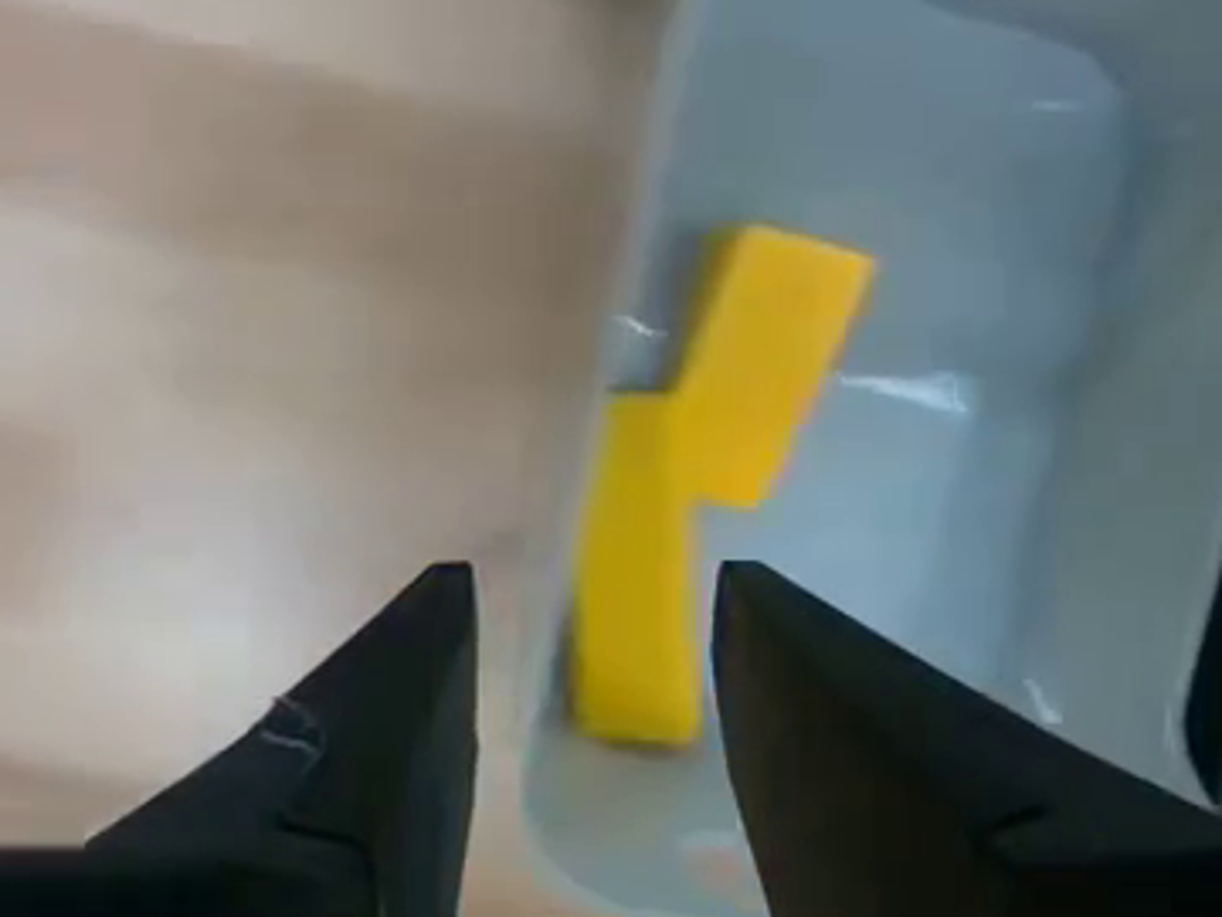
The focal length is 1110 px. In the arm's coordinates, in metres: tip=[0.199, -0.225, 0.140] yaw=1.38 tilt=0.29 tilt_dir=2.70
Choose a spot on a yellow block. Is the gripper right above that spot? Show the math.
Yellow block: pixel (785, 280)
Spot straight below the gripper: (517, 464)
Offset right in the image ≈ 0.055 m
Offset up in the image ≈ 0.040 m
Image right, in the arm's axes = (cos(yaw), sin(yaw)) = (cos(1.38), sin(1.38)) = (0.190, 0.982)
Image up, in the arm's axes = (-sin(yaw), cos(yaw)) = (-0.982, 0.190)
Move = offset right × image right + offset up × image up = 0.055 × (0.190, 0.982) + 0.040 × (-0.982, 0.190) = (-0.029, 0.062) m
Goal = tip + move = (0.199, -0.225) + (-0.029, 0.062) = (0.170, -0.163) m
Distance to move = √((-0.029)² + 0.062²) = 0.068 m
Lined up (within 0.02 m)? 0.068 ≥ 0.02, so no
